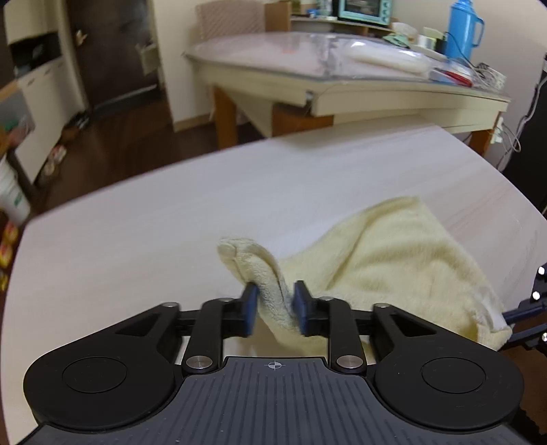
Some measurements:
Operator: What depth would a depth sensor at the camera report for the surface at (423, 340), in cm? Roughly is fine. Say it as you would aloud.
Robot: Six centimetres.
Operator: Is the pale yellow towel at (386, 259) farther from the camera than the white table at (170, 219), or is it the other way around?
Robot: The white table.
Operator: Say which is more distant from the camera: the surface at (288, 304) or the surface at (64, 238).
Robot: The surface at (64, 238).
